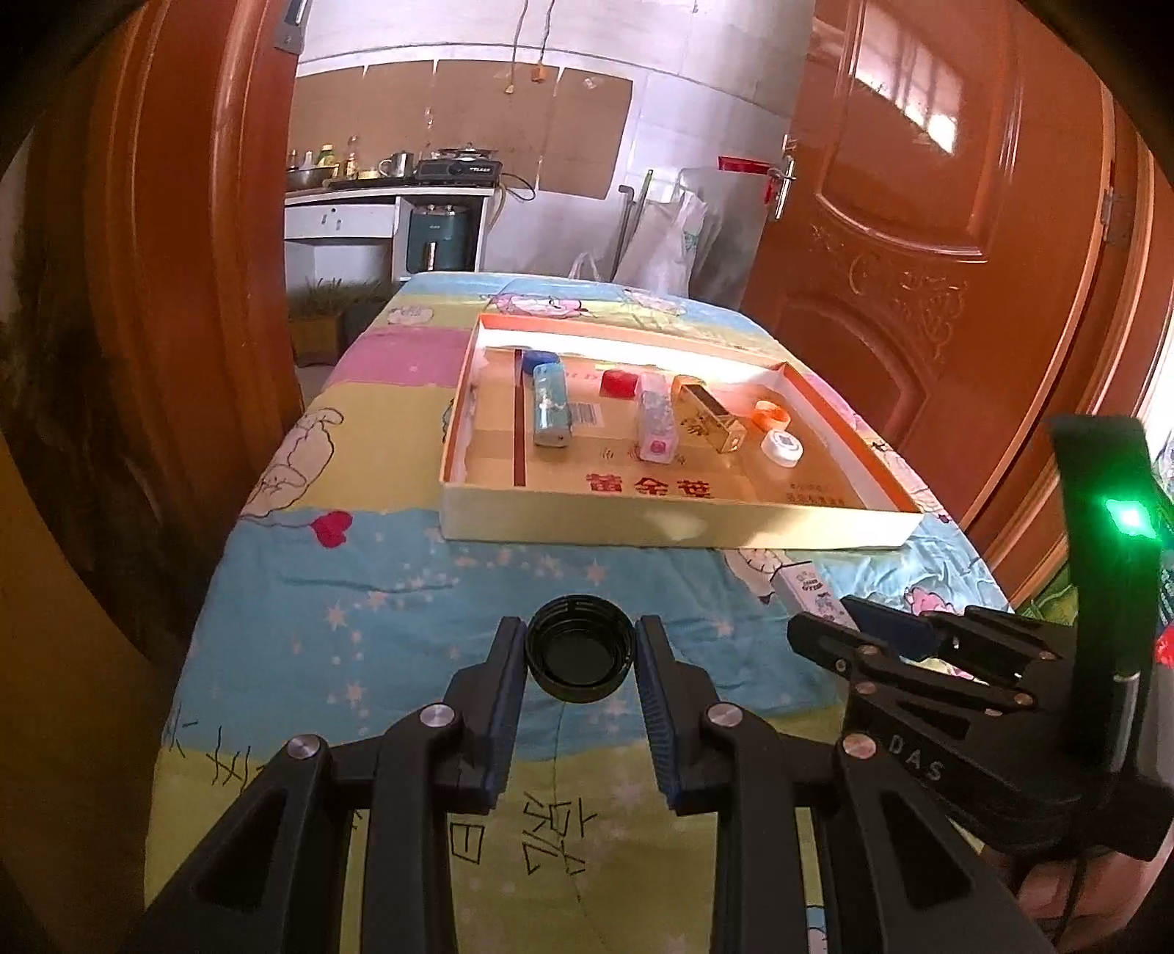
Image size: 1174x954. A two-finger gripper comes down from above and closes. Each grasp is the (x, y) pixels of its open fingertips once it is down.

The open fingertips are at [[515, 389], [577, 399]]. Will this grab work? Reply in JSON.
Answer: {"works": true}

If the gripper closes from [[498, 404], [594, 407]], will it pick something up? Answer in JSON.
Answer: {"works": true}

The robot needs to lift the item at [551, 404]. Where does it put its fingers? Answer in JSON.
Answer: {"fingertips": [[516, 408], [578, 414]]}

